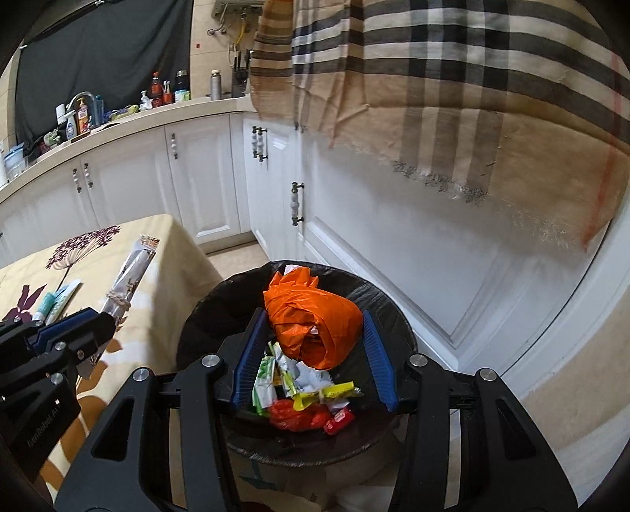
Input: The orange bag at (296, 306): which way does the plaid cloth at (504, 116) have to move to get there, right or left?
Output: Left.
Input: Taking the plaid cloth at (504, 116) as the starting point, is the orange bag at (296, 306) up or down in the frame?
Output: Down.
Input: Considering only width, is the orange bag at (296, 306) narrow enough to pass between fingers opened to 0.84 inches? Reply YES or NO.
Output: NO.
